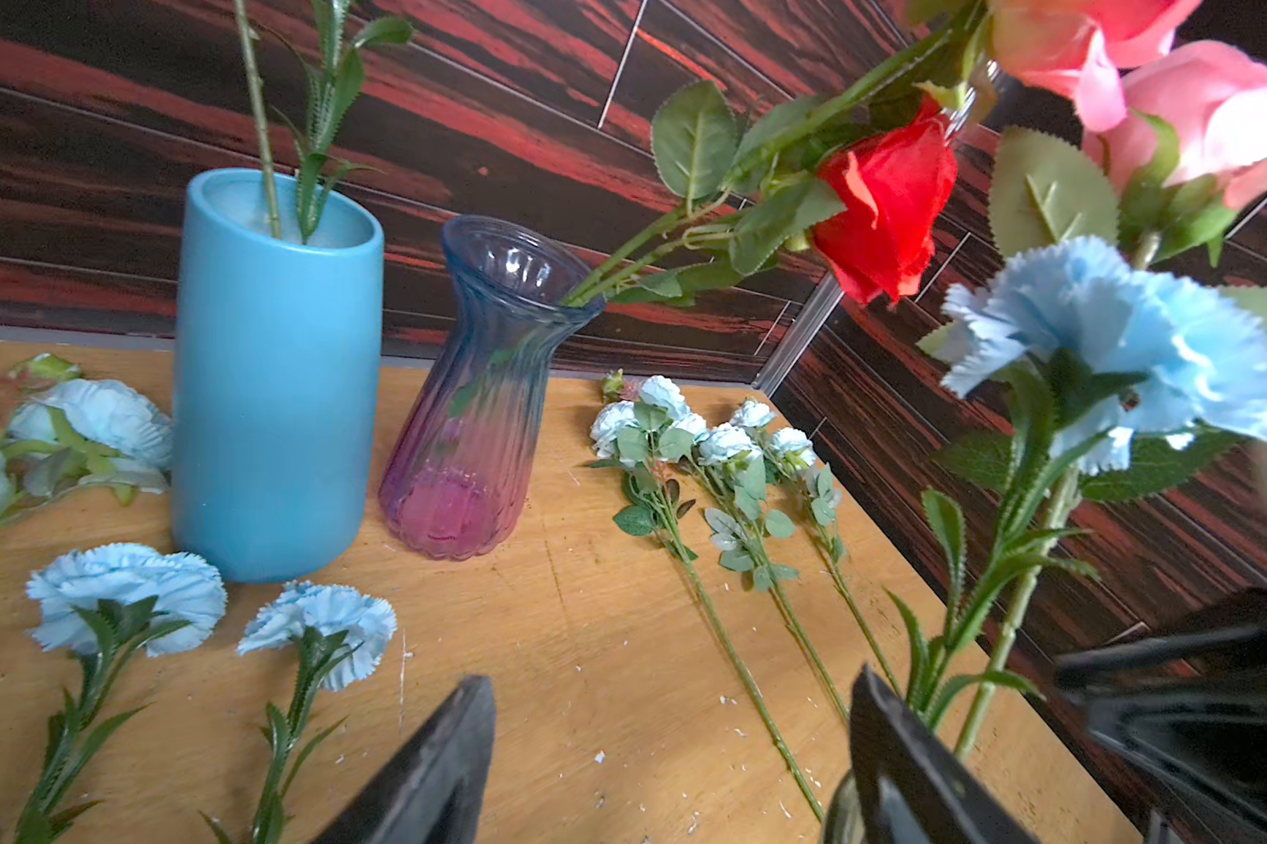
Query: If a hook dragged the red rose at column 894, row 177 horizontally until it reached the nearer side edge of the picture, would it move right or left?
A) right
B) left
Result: A
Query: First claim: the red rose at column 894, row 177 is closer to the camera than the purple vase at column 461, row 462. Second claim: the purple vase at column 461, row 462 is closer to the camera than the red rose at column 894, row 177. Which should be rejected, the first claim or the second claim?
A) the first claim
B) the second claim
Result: B
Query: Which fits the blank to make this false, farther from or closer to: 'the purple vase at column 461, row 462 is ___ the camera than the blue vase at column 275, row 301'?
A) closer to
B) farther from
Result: A
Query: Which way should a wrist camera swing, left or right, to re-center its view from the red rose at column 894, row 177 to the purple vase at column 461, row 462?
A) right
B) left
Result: B
